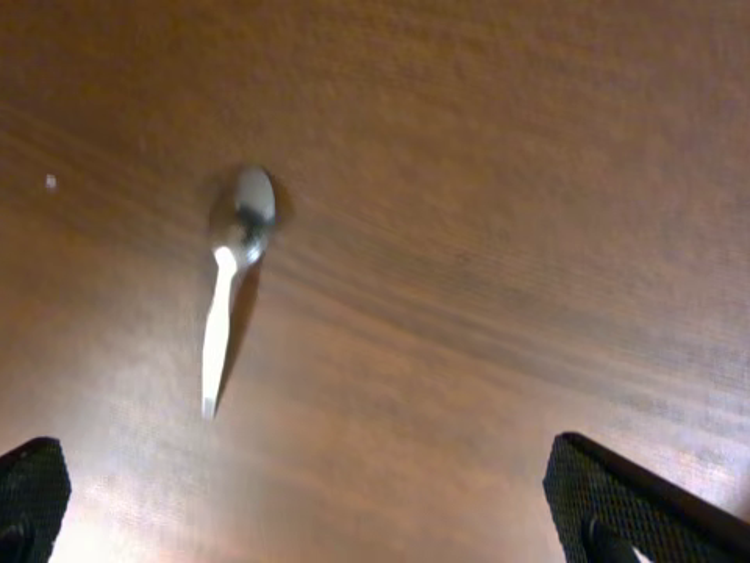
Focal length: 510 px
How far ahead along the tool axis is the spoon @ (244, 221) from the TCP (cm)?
13.6 cm
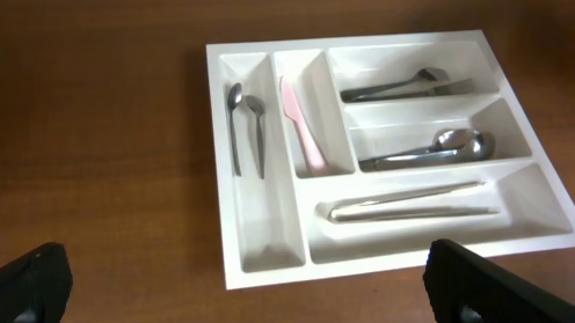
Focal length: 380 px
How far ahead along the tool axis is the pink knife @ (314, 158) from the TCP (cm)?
37.5 cm
